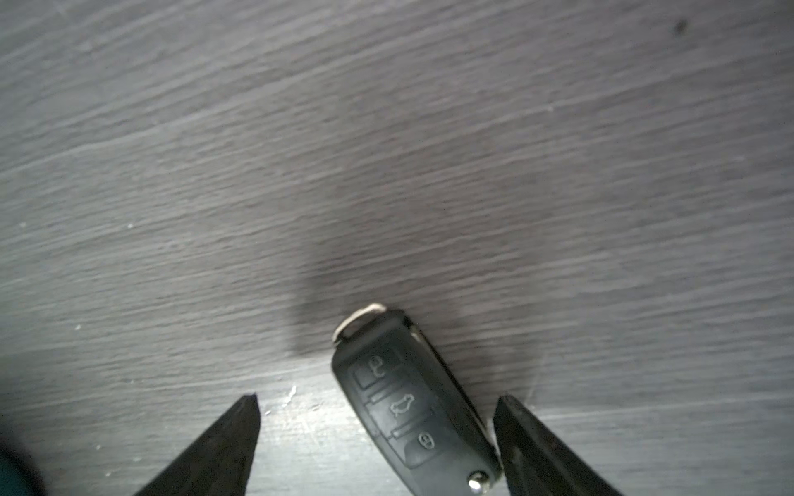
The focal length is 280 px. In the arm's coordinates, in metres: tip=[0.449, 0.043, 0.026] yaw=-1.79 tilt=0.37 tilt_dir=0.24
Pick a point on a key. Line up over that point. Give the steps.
Key: at (403, 408)
Spot straight below the gripper: (387, 408)
Offset right in the picture ~ 0.005 m
Offset up in the picture ~ 0.003 m
Picture right, in the arm's axes = (cos(yaw), sin(yaw)) = (cos(-1.79), sin(-1.79)) = (-0.217, -0.976)
Picture up, in the arm's axes = (-sin(yaw), cos(yaw)) = (0.976, -0.217)
Move = offset right * picture right + offset up * picture up = 0.005 * (-0.217, -0.976) + 0.003 * (0.976, -0.217) = (0.002, -0.006) m
New position = tip + move = (0.449, 0.043) + (0.002, -0.006) = (0.451, 0.037) m
Length of the move = sqrt(0.002**2 + (-0.006)**2) = 0.006 m
Lined up to begin with (within 0.02 m)? 0.006 < 0.02, so yes
